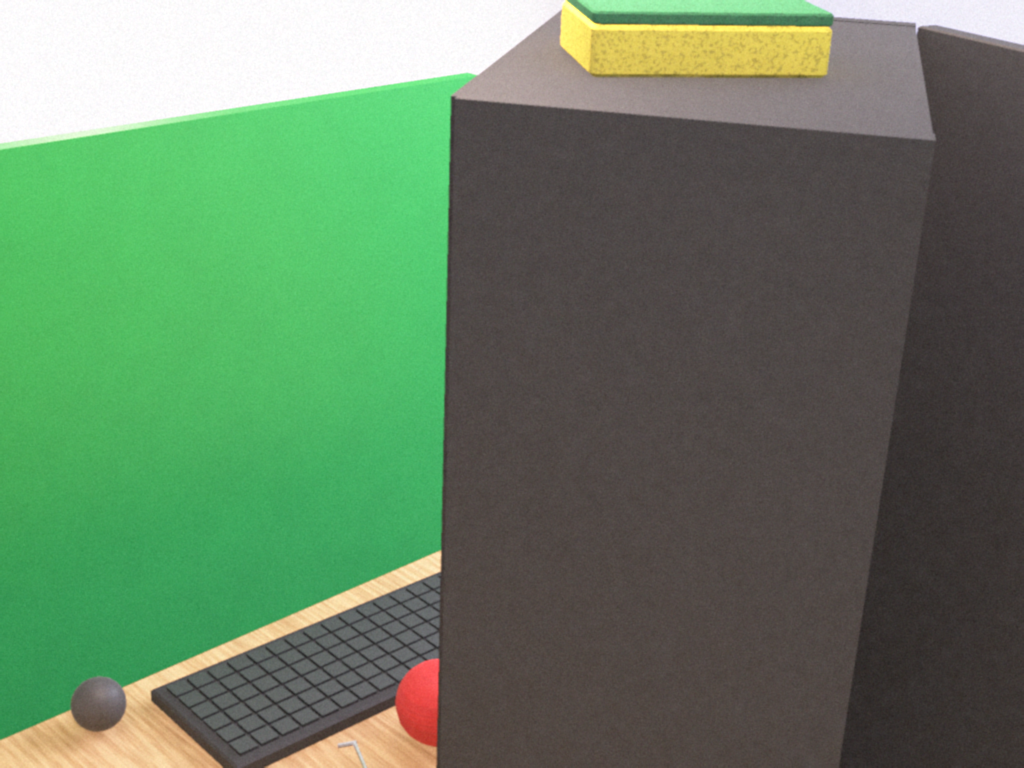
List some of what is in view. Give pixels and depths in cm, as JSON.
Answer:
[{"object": "keyboard", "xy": [307, 679], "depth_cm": 120.9}, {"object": "ball", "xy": [98, 704], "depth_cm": 113.9}]

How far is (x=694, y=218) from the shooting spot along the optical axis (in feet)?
2.000

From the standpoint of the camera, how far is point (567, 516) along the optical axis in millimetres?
677

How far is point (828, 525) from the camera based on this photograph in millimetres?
649

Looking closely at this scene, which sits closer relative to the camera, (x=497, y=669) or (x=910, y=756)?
(x=497, y=669)

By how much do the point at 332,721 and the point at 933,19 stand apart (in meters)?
4.190

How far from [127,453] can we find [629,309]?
868 mm

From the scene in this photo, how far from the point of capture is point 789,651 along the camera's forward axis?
0.678 m

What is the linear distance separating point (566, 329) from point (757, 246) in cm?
9.1

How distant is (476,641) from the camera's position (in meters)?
0.714

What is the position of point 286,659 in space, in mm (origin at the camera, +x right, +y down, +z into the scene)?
(-190, 232, 1233)

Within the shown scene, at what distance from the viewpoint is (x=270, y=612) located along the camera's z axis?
1.583 m

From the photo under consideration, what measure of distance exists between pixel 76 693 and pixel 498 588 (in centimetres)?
57.7

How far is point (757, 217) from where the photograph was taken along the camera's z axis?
0.604 m

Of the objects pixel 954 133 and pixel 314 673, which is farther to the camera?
pixel 314 673

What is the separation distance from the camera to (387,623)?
1.292m

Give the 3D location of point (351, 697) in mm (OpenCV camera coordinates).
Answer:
(-130, 254, 1188)
